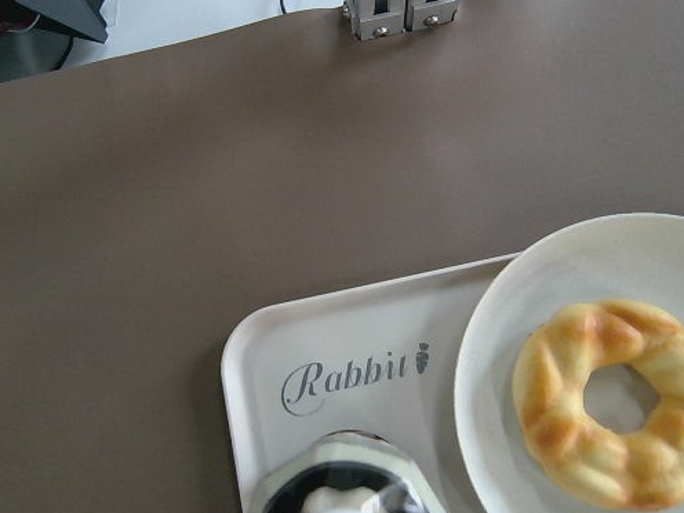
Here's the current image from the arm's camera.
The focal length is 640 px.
From where the picture was taken, the point at (312,305) is about 14.6 inches away.
Of the point at (119,90) and the point at (112,509), the camera is farther from the point at (119,90).
In terms of distance to the camera, between the point at (346,156) and the point at (581,305) the larger belongs to the point at (346,156).
The segment joining the point at (455,102) and the point at (312,305) has a length of 6.1 inches.
The distance from the point at (346,156) to the point at (581,305) is 6.3 inches.
The distance from the camera to the point at (408,64) is 16.1 inches.
The point at (455,102) is at a depth of 15.8 inches.
Going straight from the point at (408,64) to the point at (112,509) covers 12.6 inches.
